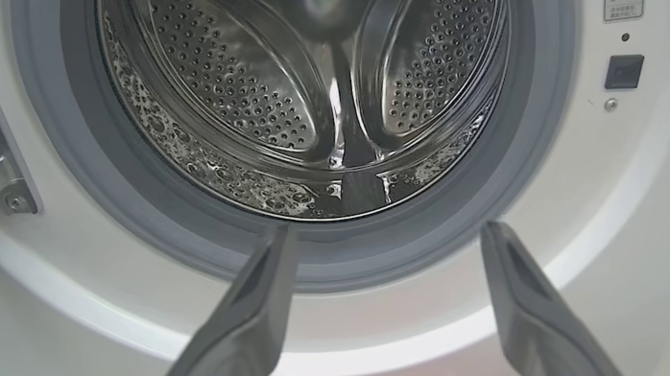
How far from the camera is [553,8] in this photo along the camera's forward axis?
0.264 m

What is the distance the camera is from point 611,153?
0.305 metres

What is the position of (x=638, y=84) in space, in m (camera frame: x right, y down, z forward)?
(0.196, -0.067, 0.283)

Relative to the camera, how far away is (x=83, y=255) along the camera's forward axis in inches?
14.50

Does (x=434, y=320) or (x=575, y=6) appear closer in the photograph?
(x=575, y=6)

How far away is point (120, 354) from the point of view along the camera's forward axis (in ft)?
1.342

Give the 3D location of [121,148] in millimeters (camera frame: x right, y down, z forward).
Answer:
(-150, -28, 347)

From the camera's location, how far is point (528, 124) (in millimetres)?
307

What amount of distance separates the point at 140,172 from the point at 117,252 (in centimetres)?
7.0

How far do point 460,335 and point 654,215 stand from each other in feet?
0.594

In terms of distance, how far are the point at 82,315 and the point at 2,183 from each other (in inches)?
4.85

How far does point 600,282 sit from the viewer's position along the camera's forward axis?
360 mm

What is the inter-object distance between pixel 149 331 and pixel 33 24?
0.241 m

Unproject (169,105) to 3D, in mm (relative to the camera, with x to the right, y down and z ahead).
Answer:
(-131, -67, 388)

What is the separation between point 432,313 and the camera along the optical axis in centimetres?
38.1

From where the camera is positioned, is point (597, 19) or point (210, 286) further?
point (210, 286)

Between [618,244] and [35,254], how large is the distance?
43.5cm

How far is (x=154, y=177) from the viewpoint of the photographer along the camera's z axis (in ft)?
1.146

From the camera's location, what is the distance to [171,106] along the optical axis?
0.389 metres

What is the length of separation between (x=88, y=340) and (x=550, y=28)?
421mm
